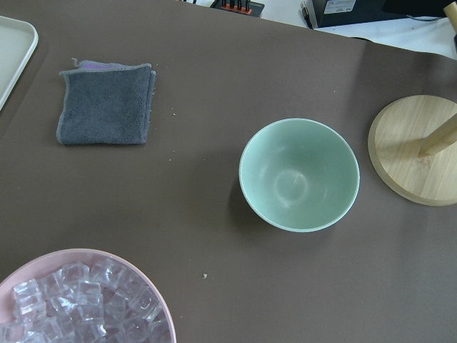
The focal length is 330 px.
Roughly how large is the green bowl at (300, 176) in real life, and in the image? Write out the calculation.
Real span ≈ 13.3 cm
Edges: (256, 133), (341, 217)
Span in pixels = √((341 - 256)² + (217 - 133)²) = 120 px
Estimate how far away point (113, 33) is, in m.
0.517
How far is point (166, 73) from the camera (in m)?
0.490
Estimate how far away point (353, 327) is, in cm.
37.3
